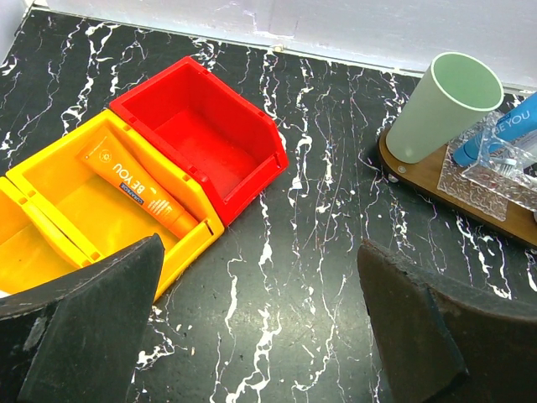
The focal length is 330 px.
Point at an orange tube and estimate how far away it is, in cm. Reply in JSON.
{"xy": [103, 154], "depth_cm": 35.5}
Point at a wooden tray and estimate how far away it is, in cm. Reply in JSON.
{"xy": [422, 175], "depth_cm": 45.6}
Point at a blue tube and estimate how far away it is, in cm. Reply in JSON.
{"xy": [518, 122], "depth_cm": 38.2}
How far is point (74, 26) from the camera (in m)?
0.505
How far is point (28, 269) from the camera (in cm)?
34.4
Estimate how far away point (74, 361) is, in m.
0.081
